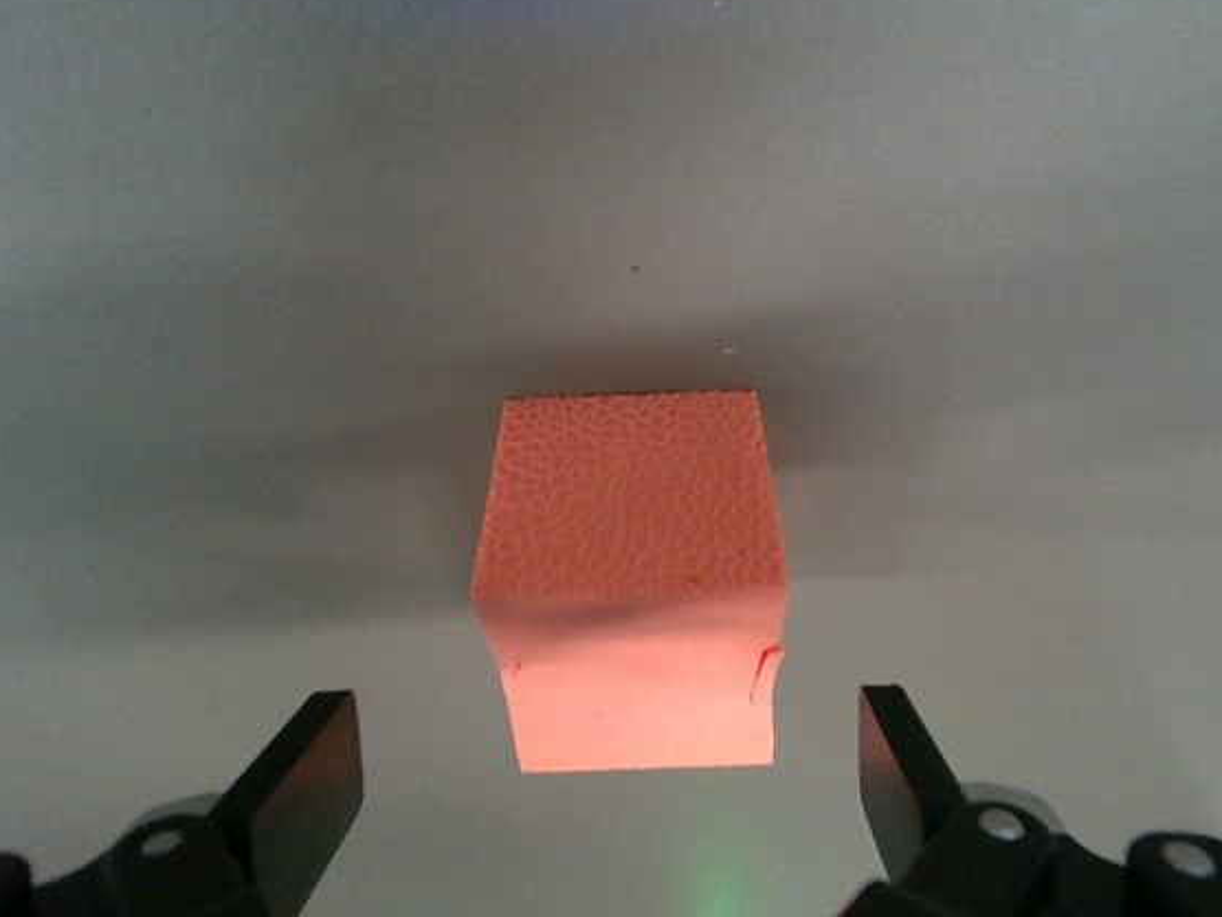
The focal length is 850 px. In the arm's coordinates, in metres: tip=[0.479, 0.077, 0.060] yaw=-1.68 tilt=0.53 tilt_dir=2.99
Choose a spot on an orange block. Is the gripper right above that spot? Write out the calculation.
Orange block: at (634, 575)
Spot straight below the gripper: (614, 652)
Offset right in the image ≈ 0.004 m
Offset up in the image ≈ 0.019 m
Image right, in the arm's axes = (cos(yaw), sin(yaw)) = (cos(-1.68), sin(-1.68)) = (-0.109, -0.994)
Image up, in the arm's axes = (-sin(yaw), cos(yaw)) = (0.994, -0.109)
Move = offset right * image right + offset up * image up = 0.004 * (-0.109, -0.994) + 0.019 * (0.994, -0.109) = (0.018, -0.006) m
Goal = tip + move = (0.479, 0.077) + (0.018, -0.006) = (0.497, 0.071) m
Distance to move = sqrt(0.018^2 + (-0.006)^2) = 0.019 m
Lined up (within 0.02 m)? 0.019 < 0.02, so yes
